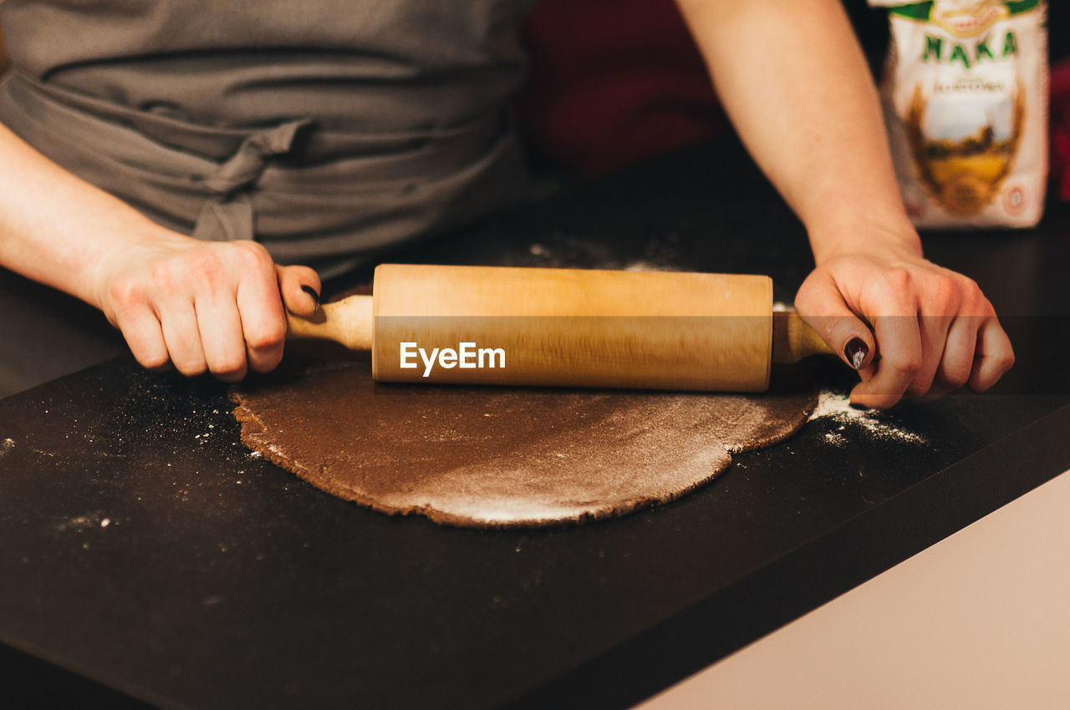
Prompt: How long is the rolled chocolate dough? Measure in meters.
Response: 0.292 m

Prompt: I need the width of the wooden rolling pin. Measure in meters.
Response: 0.065 m

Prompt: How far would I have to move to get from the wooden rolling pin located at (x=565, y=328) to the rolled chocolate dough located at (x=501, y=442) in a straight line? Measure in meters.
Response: 0.076 m

